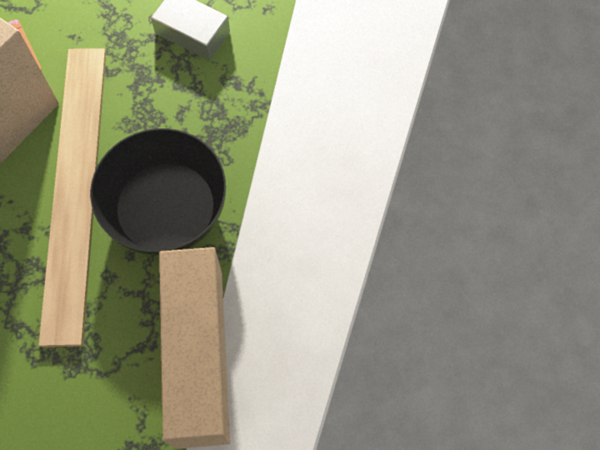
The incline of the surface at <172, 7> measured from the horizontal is 0 degrees.
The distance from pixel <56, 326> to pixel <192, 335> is 0.11 metres.
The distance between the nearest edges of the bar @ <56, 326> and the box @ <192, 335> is 0.06 metres.
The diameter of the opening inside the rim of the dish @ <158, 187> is 0.09 metres.
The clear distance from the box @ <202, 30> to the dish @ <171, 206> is 0.08 metres.
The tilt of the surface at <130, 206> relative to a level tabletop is 0 degrees.
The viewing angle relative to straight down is 21 degrees.
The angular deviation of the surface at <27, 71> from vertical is 0 degrees.
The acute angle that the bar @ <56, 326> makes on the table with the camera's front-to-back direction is 4 degrees.
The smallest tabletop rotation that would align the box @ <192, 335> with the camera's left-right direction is 85 degrees.
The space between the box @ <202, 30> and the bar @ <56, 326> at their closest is 0.04 metres.
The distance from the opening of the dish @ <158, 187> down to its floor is 0.03 metres.
